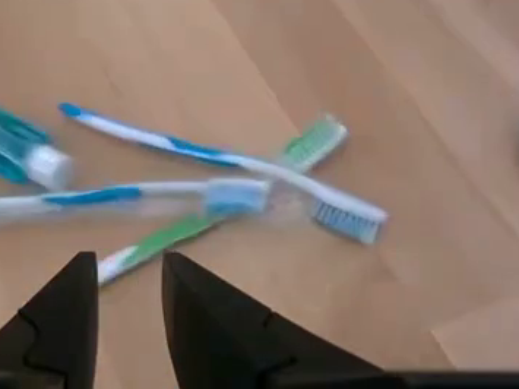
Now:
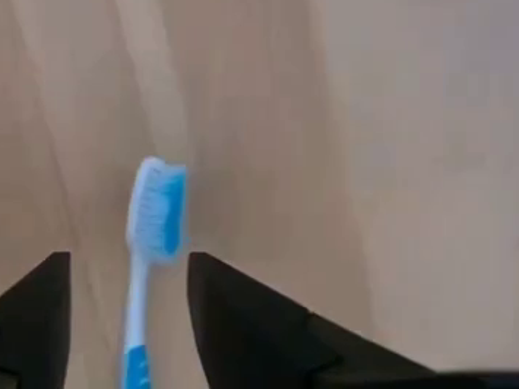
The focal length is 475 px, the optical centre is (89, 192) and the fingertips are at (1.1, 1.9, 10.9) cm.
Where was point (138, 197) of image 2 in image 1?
out of view
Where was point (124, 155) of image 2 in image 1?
[501, 118]
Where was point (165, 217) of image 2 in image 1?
out of view
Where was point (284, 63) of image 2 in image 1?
out of view
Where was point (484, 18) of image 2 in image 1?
out of view
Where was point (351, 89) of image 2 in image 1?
out of view
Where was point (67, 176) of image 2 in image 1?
[453, 147]
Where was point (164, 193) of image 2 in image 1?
out of view
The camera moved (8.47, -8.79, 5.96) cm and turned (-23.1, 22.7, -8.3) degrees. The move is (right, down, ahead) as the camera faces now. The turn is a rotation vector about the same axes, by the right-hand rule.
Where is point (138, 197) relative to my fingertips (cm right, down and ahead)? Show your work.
In image 1: out of view, so can't triangulate
Depth ≈ 14.6 cm
Right of the camera = (x − centre x) × depth ÷ focal length = (138 − 89) × 14.6 ÷ 475 = 1.5 cm
Down from the camera = (y − centre y) × depth ÷ focal length = (197 − 192) × 14.6 ÷ 475 = 0.2 cm
Offset = (right, down, depth) − fingertips = (1.5, 0.2, 14.6) − (1.1, 1.9, 10.9) = (0.4, -1.7, 3.7) cm
Between the fingers? no
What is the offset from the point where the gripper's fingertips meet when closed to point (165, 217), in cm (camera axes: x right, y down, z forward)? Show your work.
In image 1: out of view, so can't triangulate
Depth ≈ 14.5 cm
Right of the camera = (x − centre x) × depth ÷ focal length = (165 − 89) × 14.5 ÷ 475 = 2.3 cm
Down from the camera = (y − centre y) × depth ÷ focal length = (217 − 192) × 14.5 ÷ 475 = 0.8 cm
Offset = (right, down, depth) − fingertips = (2.3, 0.8, 14.5) − (1.1, 1.9, 10.9) = (1.2, -1.1, 3.6) cm
Between the fingers? no
